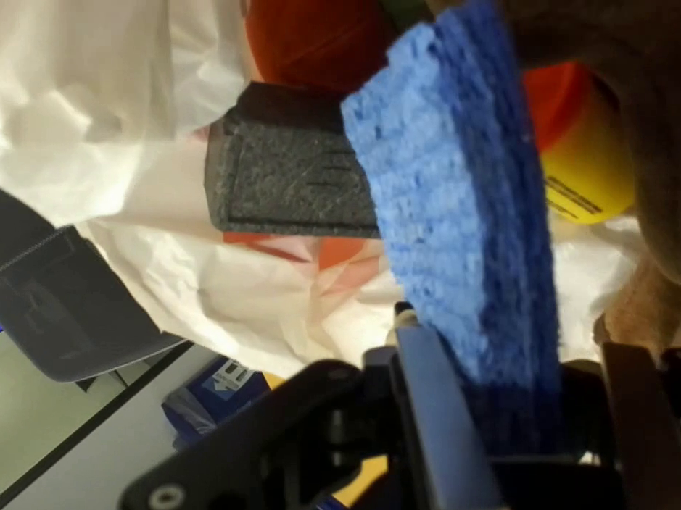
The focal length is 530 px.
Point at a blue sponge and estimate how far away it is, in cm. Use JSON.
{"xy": [445, 100], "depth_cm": 9.3}
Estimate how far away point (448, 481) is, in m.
0.077
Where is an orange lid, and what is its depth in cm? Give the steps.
Pixel: (558, 85)
Edges: (554, 66), (567, 130)
Size in pixels = √((567 − 554)² + (130 − 66)²) = 65 px
Actual size ≈ 1.9 cm
Depth = focal length × actual size ÷ size in pixels = 530 × 1.9 ÷ 65 = 15.5 cm
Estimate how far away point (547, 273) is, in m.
0.097
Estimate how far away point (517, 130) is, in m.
0.092
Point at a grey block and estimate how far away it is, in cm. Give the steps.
Pixel: (288, 187)
Edges: (290, 234), (296, 89)
Size in pixels = √((296 − 290)² + (234 − 89)²) = 145 px
Actual size ≈ 5.2 cm
Depth = focal length × actual size ÷ size in pixels = 530 × 5.2 ÷ 145 = 19.0 cm
